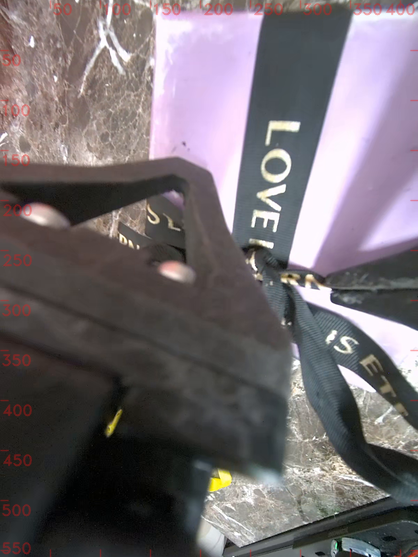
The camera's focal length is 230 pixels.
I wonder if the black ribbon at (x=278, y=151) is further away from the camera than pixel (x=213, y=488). No.
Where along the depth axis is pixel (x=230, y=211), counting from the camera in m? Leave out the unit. 0.104
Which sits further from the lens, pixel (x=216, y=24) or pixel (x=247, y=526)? pixel (x=247, y=526)
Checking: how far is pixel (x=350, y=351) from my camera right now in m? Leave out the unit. 0.106
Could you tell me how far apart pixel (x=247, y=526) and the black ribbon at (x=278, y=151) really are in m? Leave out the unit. 0.520
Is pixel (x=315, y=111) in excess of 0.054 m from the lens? Yes.
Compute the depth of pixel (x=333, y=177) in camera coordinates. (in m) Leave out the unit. 0.086
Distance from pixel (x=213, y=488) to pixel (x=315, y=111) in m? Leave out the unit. 0.447
